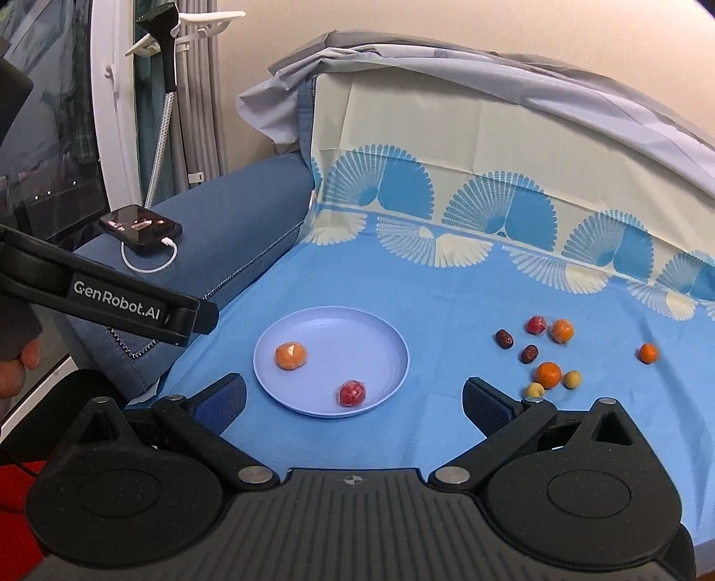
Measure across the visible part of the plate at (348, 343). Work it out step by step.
Actual size ≈ 19.6 cm
Edge pixels: (253, 362), (409, 362)
Apparent size = 409 - 253 = 156 px
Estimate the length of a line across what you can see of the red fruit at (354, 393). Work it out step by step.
Actual size ≈ 3.2 cm
Edge pixels: (337, 393), (365, 393)
Apparent size = 365 - 337 = 28 px
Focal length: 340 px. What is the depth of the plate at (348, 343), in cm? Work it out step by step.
Depth = focal length * actual size / apparent size = 340 * 19.6 / 156 = 42.7 cm
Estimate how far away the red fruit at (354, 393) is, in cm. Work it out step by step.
Depth = focal length * actual size / apparent size = 340 * 3.2 / 28 = 38.9 cm
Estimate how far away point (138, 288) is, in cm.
11.6
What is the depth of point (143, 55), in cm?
62.1
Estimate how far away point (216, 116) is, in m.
0.971
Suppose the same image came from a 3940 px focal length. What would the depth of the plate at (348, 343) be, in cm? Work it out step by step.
Depth = focal length * actual size / apparent size = 3940 * 19.6 / 156 = 495.0 cm
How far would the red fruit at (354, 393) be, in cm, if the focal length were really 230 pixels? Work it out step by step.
Depth = focal length * actual size / apparent size = 230 * 3.2 / 28 = 26.3 cm
